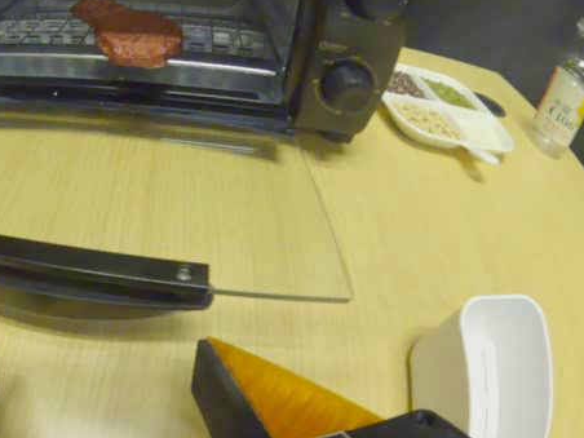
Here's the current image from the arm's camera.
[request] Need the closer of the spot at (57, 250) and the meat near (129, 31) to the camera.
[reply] That would be the spot at (57, 250).
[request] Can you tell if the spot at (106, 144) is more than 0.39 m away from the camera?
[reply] No.
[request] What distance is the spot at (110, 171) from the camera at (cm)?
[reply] I'd say 24.3 cm.
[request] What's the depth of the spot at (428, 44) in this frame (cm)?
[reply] Its depth is about 69.3 cm.
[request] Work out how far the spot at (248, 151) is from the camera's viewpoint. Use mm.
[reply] The camera is 301 mm from the spot at (248, 151).
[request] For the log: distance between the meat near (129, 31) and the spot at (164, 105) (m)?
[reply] 0.071 m or so.
